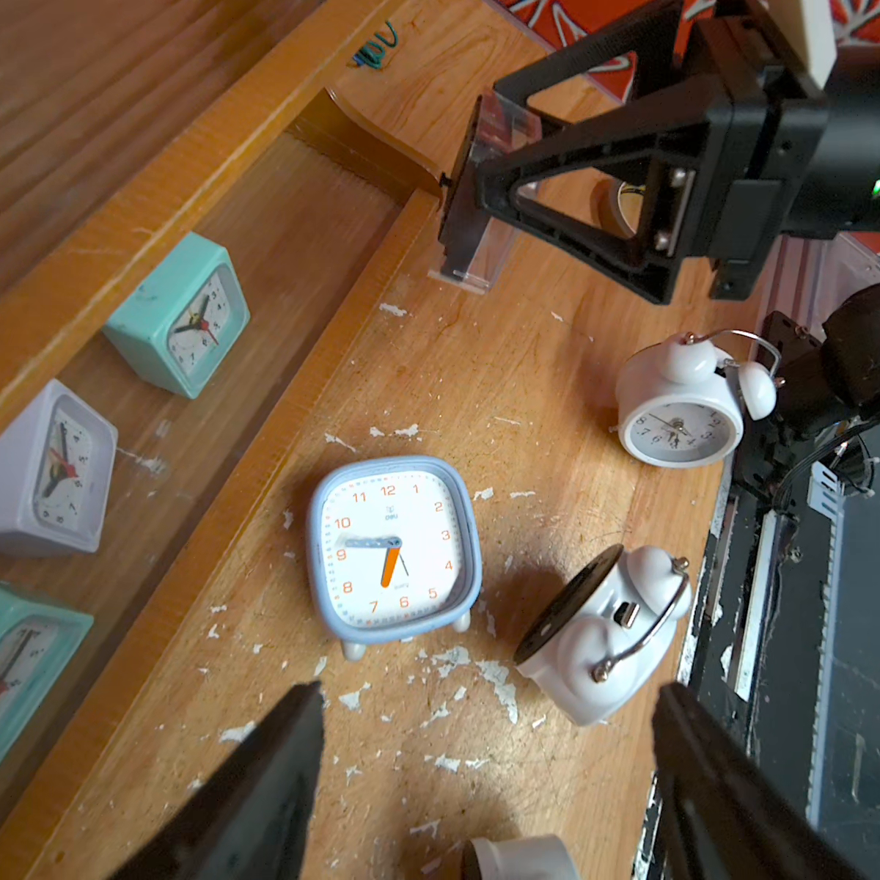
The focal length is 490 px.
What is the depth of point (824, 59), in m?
0.14
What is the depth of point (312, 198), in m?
0.36
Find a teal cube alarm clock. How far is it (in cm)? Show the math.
Position in the image: (183, 316)
Endpoints: (138, 374), (233, 269)
Apparent size = √((233 − 138)² + (374 − 269)²) = 142 px
Real size ≈ 6.9 cm
Depth = focal length × real size ÷ apparent size = 490 × 6.9 ÷ 142 = 23.8 cm
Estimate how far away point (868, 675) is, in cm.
38.8
